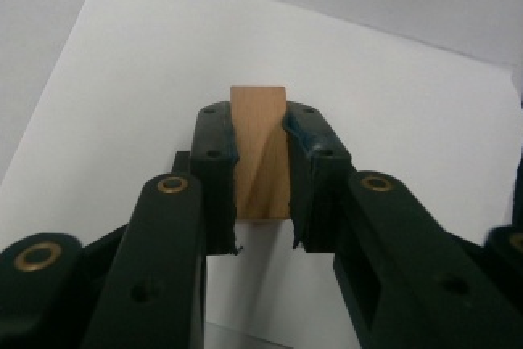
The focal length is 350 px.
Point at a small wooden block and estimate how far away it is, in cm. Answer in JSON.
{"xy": [261, 151], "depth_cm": 9.7}
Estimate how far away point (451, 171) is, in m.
0.115
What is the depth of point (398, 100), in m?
0.120
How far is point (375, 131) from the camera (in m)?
0.117
